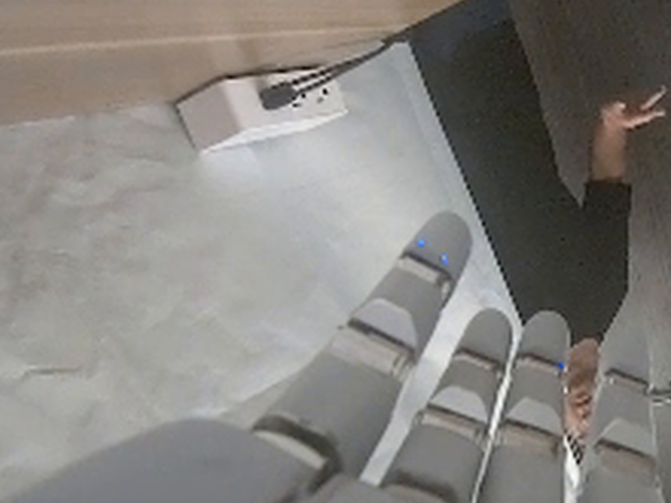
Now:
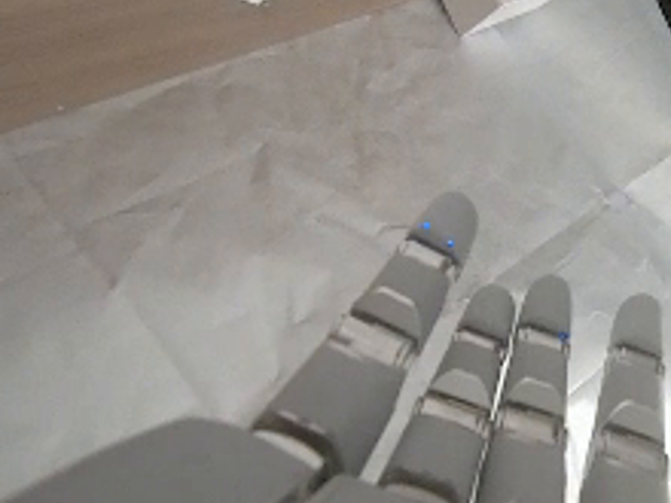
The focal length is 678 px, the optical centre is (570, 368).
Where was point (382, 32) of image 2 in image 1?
[88, 137]
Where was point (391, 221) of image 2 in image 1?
[45, 363]
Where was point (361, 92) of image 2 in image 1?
[38, 205]
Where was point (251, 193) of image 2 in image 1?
out of view
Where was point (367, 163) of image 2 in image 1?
[26, 290]
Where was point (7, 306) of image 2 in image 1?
out of view
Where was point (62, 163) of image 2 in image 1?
out of view
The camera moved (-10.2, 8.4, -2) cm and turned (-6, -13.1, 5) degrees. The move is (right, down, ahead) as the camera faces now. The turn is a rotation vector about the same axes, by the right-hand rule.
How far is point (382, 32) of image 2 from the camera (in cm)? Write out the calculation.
Match in image 1: (88, 137)
Lens distortion: small, but non-square pixels can throw off triangulation
Depth by eye ≈ 63.4 cm
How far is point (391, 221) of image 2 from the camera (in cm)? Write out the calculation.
Match in image 1: (45, 363)
Lens distortion: small, but non-square pixels can throw off triangulation
Depth by eye ≈ 56.7 cm
